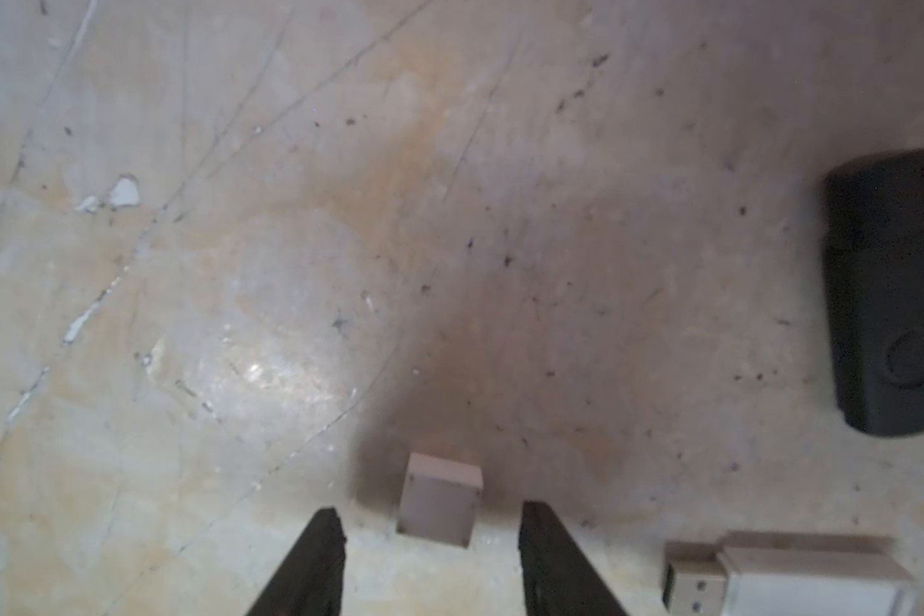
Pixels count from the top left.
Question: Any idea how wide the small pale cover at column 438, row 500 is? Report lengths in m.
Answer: Looks like 0.018 m.

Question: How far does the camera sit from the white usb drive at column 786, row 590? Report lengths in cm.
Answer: Roughly 10.3 cm from the viewpoint.

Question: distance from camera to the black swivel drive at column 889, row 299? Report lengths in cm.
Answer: Depth: 8.5 cm.

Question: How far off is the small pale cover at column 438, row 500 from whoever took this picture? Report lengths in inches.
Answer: Its depth is about 4.0 in.

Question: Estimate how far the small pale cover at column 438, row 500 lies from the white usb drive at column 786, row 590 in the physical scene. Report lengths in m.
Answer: Approximately 0.087 m.

